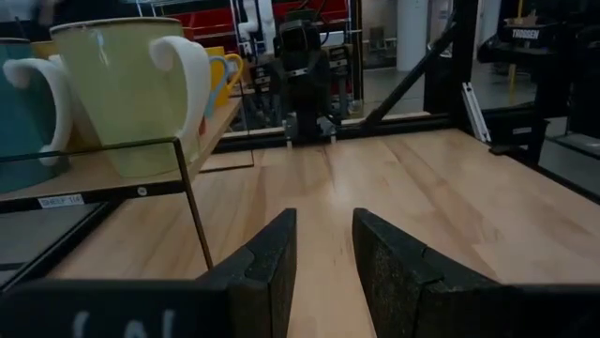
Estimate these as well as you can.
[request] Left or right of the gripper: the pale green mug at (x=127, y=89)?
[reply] left
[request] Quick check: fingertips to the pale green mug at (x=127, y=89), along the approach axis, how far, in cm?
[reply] 14.0
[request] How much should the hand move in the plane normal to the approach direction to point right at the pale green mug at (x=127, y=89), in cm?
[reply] 14.4 left and 3.6 up
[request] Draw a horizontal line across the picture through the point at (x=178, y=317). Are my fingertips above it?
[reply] yes
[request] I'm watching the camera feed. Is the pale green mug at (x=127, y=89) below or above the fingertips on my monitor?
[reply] above
